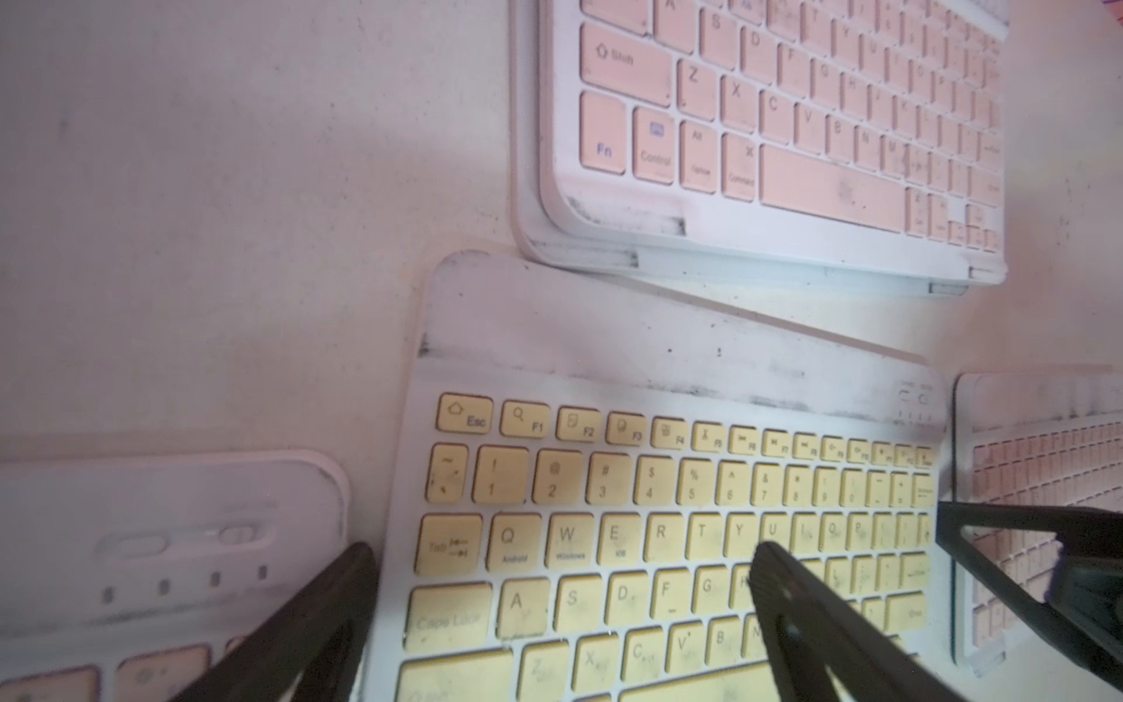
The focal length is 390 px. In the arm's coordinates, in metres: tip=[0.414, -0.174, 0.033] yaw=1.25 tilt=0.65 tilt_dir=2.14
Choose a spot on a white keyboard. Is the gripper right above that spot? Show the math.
White keyboard: at (629, 432)
Where the gripper would land: (533, 534)
Offset right in the picture ≈ 0.033 m
Offset up in the picture ≈ 0.026 m
Picture right, in the arm's axes = (cos(yaw), sin(yaw)) = (cos(1.25), sin(1.25)) = (0.315, 0.949)
Picture up, in the arm's axes = (-sin(yaw), cos(yaw)) = (-0.949, 0.315)
Move = offset right · picture right + offset up · picture up = 0.033 · (0.315, 0.949) + 0.026 · (-0.949, 0.315) = (-0.014, 0.040) m
Goal = tip + move = (0.414, -0.174) + (-0.014, 0.040) = (0.400, -0.134) m
Length of the move = √((-0.014)² + 0.040²) = 0.042 m
Lined up (within 0.02 m)? 0.042 ≥ 0.02, so no
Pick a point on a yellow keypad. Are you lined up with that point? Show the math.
Yellow keypad: at (668, 430)
Where the gripper would land: (533, 534)
Offset right in the picture ≈ 0.048 m
Offset up in the picture ≈ 0.024 m
Picture right, in the arm's axes = (cos(yaw), sin(yaw)) = (cos(1.25), sin(1.25)) = (0.315, 0.949)
Picture up, in the arm's axes = (-sin(yaw), cos(yaw)) = (-0.949, 0.315)
Move = offset right · picture right + offset up · picture up = 0.048 · (0.315, 0.949) + 0.024 · (-0.949, 0.315) = (-0.008, 0.053) m
Goal = tip + move = (0.414, -0.174) + (-0.008, 0.053) = (0.406, -0.121) m
Length of the move = √((-0.008)² + 0.053²) = 0.054 m
Lined up (within 0.02 m)? 0.054 ≥ 0.02, so no
